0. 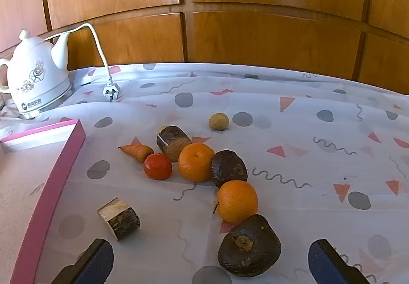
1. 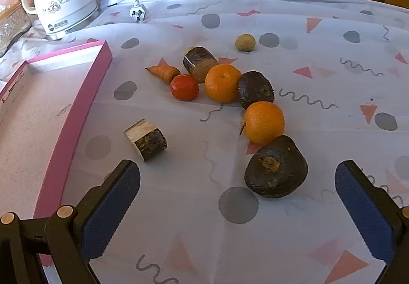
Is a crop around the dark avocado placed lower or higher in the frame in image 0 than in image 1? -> Lower.
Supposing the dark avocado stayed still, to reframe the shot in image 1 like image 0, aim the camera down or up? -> Up.
